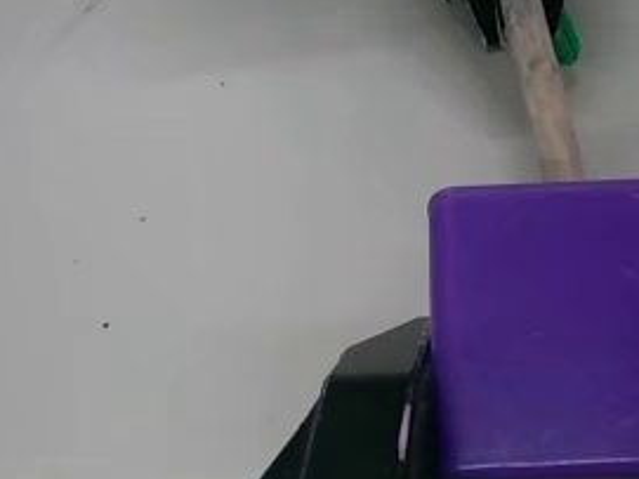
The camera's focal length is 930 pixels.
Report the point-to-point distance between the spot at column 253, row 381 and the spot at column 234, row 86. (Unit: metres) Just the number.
0.046
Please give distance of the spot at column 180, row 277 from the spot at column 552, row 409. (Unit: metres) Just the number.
0.060
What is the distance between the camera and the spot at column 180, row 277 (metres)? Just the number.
0.123
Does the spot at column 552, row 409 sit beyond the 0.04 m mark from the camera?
yes
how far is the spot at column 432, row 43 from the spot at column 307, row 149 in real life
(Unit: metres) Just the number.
0.025
